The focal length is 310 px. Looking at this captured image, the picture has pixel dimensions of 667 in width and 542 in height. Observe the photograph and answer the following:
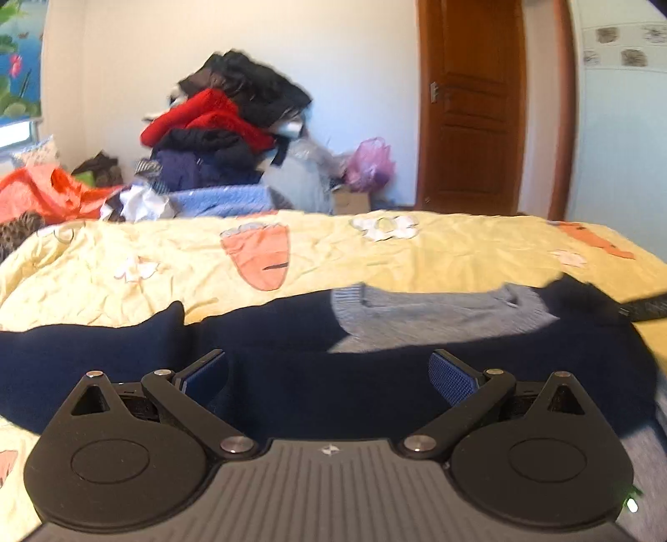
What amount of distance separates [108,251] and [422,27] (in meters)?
2.238

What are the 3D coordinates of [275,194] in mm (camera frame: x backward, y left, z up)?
(-684, 123, 187)

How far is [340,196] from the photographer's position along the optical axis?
5.658ft

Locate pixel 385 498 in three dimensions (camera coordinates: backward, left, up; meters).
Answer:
(-0.044, -0.010, -0.038)

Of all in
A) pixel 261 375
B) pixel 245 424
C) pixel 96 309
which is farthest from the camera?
pixel 96 309

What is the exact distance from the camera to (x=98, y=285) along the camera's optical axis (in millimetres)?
292

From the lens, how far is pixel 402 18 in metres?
1.542

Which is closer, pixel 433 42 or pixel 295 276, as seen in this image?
pixel 295 276

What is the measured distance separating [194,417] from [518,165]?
8.518ft

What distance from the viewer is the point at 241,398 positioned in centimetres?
17.5

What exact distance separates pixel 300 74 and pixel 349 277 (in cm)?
196.3

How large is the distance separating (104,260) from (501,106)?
2.451 meters

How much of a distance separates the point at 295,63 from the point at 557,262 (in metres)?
2.017

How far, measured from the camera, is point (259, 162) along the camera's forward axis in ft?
4.997

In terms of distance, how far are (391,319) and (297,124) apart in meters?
1.567

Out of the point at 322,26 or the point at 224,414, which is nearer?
the point at 224,414

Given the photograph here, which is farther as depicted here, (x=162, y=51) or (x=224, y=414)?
(x=162, y=51)

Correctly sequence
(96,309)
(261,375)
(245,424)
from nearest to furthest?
(245,424) → (261,375) → (96,309)

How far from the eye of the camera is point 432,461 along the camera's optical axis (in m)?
0.053

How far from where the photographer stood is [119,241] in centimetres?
39.8

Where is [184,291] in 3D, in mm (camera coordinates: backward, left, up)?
(-297, 150, -14)

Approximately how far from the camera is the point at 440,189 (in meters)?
2.090

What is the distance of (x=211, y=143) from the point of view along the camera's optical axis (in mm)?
1226
